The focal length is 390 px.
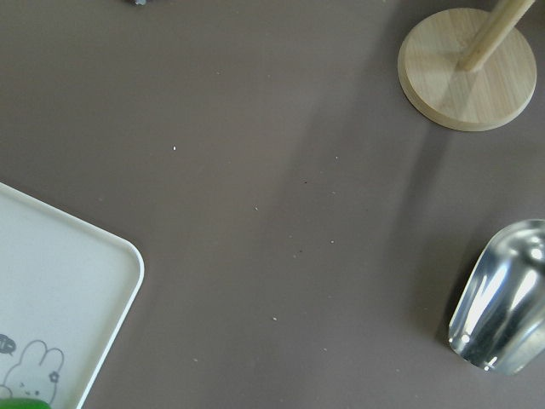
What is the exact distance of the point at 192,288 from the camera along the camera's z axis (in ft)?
1.296

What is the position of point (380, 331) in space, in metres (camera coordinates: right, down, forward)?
(0.102, 0.123, 0.377)

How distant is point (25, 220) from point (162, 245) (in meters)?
0.152

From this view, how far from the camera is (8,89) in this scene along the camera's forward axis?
1.519 ft

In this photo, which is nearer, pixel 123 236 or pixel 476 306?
pixel 476 306

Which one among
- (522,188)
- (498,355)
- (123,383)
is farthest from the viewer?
(522,188)

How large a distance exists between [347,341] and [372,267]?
0.076 metres

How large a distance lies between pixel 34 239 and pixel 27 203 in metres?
0.040

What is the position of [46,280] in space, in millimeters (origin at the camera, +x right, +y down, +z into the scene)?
(-232, 79, 401)

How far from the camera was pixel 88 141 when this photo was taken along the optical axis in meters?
0.442

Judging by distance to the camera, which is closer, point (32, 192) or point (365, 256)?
point (365, 256)

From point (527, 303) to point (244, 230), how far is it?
10.71 inches

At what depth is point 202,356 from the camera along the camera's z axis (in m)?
0.378

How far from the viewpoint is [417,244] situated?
1.303ft

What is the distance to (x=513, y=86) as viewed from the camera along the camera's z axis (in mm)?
425

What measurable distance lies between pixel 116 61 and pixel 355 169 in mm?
308

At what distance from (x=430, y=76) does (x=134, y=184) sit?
13.52 inches

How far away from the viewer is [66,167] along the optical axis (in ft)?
1.426

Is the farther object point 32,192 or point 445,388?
point 32,192

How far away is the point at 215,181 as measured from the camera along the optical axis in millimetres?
423

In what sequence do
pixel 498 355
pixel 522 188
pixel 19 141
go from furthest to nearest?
pixel 19 141 → pixel 522 188 → pixel 498 355

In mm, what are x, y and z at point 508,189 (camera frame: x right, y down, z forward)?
(244, -14, 407)

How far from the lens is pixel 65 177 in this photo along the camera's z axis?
1.416ft
